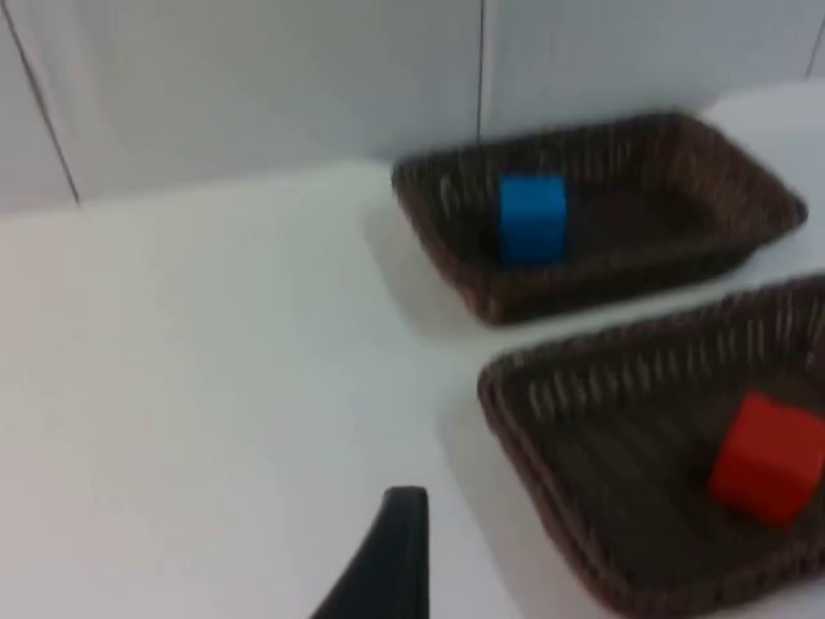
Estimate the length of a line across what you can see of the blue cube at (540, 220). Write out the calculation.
Real size ≈ 5.0 cm
Edge pixels: (500, 220), (566, 220)
Size in pixels = 566 − 500 = 66 px
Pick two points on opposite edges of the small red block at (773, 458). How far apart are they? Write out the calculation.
Real size ≈ 6.6 cm
Edge pixels: (749, 513), (795, 408)
Size in pixels = √((795 − 749)² + (513 − 408)²) = 115 px
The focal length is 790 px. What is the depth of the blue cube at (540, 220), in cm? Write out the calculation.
Distance from the camera = focal length × real size / size in pixels = 790 × 5.0 / 66 = 59.8 cm
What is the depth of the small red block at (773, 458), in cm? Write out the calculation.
Distance from the camera = focal length × real size / size in pixels = 790 × 6.6 / 115 = 45.3 cm
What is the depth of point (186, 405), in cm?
54.8
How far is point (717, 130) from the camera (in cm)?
69.0
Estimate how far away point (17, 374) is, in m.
0.572
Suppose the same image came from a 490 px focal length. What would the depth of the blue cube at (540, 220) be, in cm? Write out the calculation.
Distance from the camera = focal length × real size / size in pixels = 490 × 5.0 / 66 = 37.1 cm
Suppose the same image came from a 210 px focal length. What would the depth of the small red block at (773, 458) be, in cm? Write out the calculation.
Distance from the camera = focal length × real size / size in pixels = 210 × 6.6 / 115 = 12.1 cm
